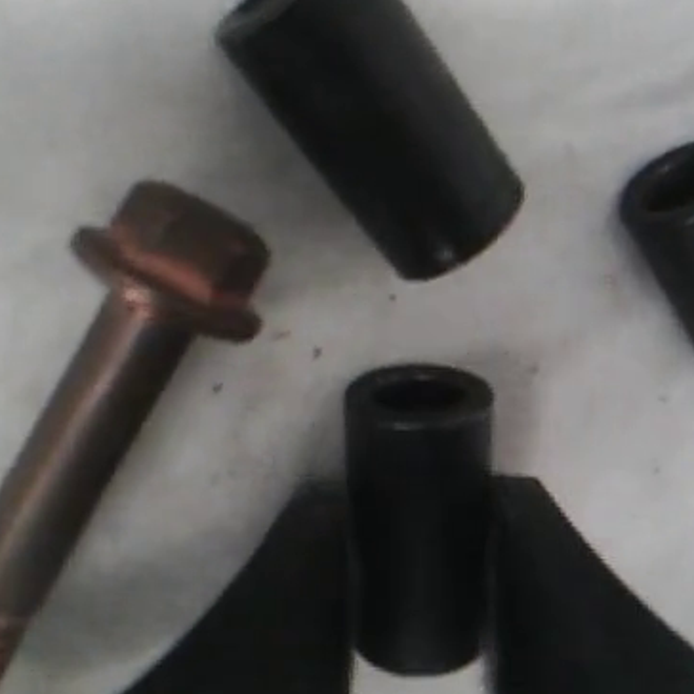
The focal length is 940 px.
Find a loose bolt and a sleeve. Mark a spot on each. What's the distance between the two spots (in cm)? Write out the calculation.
Loose bolt: pixel (81, 456), depth ~ 9.5 cm
Sleeve: pixel (416, 441), depth ~ 10.1 cm
Offset in the image plane ~ 3.4 cm
Depth offset = 10.1 - 9.5 = 0.6 cm
Straight-line distance = sqrt(offset in the image plane**2 + depth offset**2) = sqrt(3.4**2 + 0.6**2) = 3.5 cm
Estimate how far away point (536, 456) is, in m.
0.133
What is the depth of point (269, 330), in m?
0.112
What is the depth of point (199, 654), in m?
0.077
